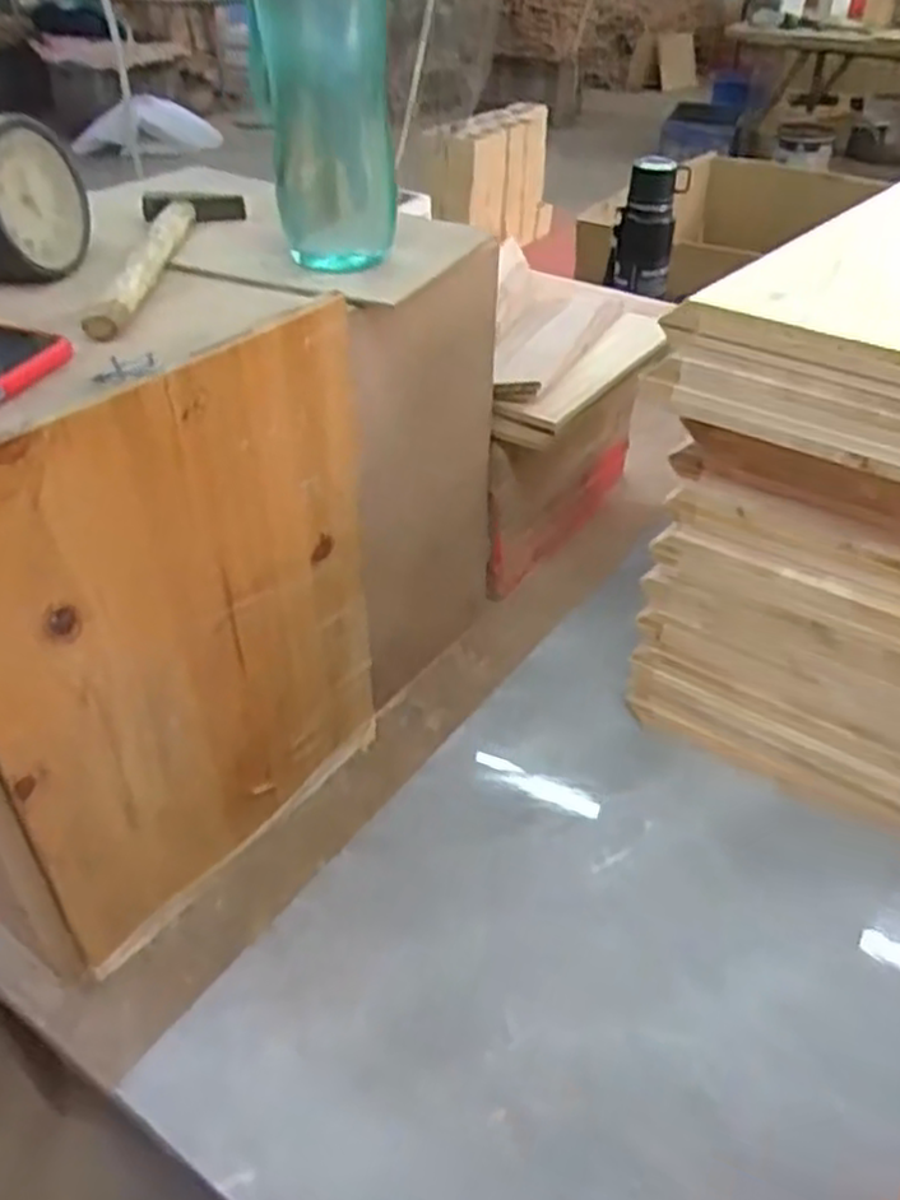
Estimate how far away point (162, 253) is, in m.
0.589
